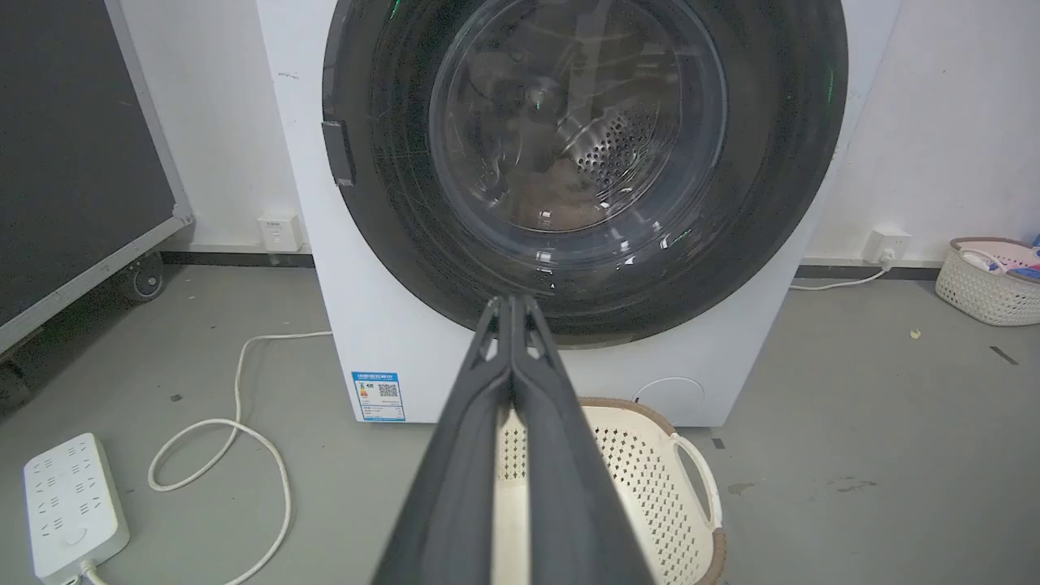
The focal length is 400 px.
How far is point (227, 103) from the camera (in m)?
0.91
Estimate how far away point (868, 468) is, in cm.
62.4
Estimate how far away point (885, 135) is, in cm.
93.1
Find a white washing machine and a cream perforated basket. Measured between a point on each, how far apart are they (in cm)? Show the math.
White washing machine: pixel (569, 151), depth ≈ 45.5 cm
Cream perforated basket: pixel (680, 537), depth ≈ 45.3 cm
Difference in the image plane ≈ 46.6 cm
Depth difference = 45.5 − 45.3 = 0.2 cm
Total distance = √(difference in the image plane² + depth difference²) = √(46.6² + 0.2²) = 46.6 cm
